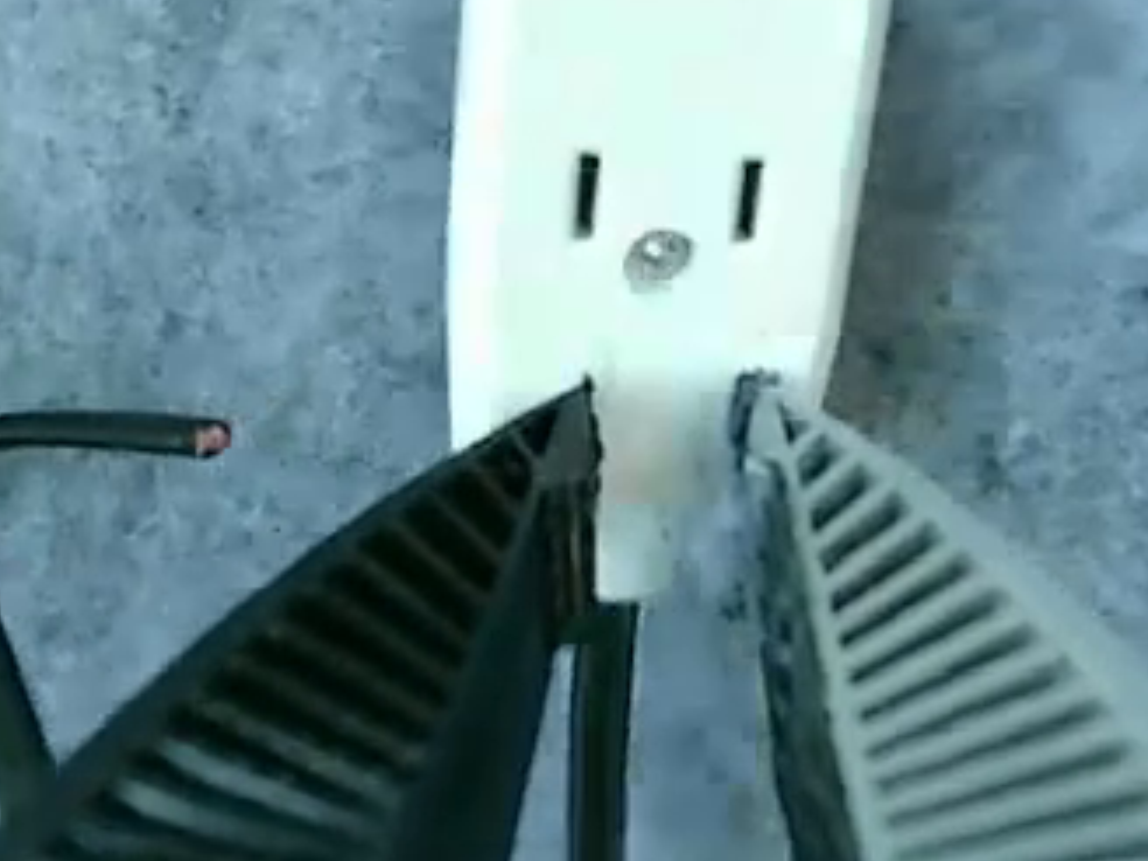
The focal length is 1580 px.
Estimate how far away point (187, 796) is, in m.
0.09
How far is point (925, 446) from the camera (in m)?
0.12
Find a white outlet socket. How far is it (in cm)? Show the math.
Pixel: (670, 173)
Endpoints: (445, 231), (847, 262)
Size in pixels = sqrt((847 - 445)**2 + (262 - 231)**2) = 403 px
Physical size ~ 2.8 cm
Depth = focal length * physical size / size in pixels = 1580 * 2.8 / 403 = 11.0 cm
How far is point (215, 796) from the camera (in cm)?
8.6
